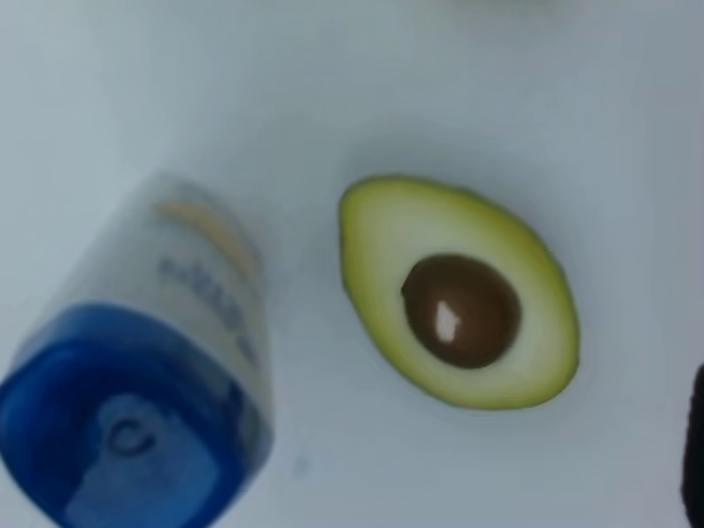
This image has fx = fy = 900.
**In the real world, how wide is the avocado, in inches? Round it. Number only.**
3

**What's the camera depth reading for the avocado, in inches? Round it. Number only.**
11

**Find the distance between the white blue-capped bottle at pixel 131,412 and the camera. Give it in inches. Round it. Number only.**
6

